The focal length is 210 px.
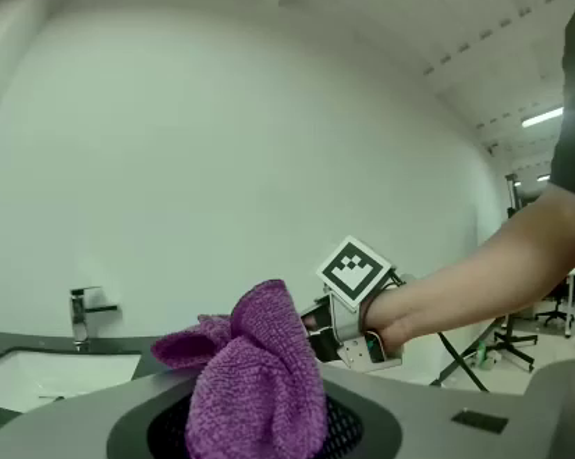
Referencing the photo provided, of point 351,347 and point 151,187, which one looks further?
point 151,187

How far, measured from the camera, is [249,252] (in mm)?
681

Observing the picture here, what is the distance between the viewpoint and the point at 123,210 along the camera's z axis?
52.6 centimetres

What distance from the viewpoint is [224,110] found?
25.91 inches

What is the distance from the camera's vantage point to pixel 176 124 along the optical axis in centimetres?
59.7

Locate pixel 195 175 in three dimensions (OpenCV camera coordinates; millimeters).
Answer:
(-282, -175, 619)

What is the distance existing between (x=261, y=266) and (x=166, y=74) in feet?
2.466

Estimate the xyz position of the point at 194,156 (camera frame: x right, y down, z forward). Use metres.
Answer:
(-0.288, -0.240, 0.618)

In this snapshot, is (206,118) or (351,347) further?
(206,118)

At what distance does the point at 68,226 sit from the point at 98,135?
1.004 ft

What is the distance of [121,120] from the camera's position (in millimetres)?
527

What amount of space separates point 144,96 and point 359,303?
83.6cm

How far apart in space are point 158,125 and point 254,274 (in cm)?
58.8

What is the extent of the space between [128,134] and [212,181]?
0.320 metres

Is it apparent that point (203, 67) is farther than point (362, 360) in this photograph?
Yes

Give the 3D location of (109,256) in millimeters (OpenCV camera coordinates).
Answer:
(-542, 69, 504)

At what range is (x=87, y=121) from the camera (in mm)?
476

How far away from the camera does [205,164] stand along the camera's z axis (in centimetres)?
63.1

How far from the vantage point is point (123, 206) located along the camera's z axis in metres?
0.526

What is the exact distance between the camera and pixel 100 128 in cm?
49.8

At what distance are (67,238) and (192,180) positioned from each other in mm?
446
